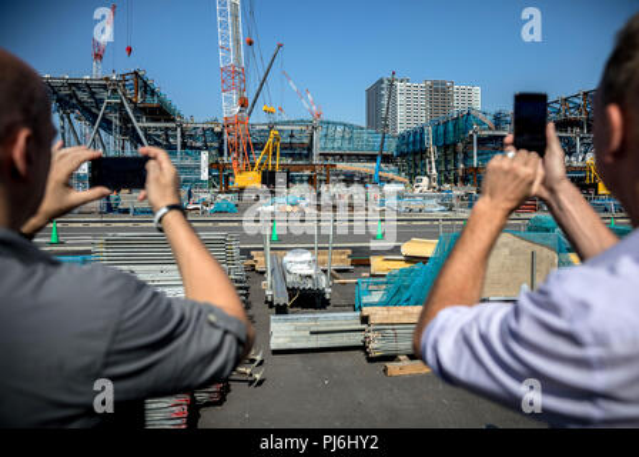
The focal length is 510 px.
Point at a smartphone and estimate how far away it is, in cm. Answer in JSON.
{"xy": [531, 122], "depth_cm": 105.0}
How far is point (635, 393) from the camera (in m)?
0.874
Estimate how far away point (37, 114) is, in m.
0.930
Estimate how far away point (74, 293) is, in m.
0.903
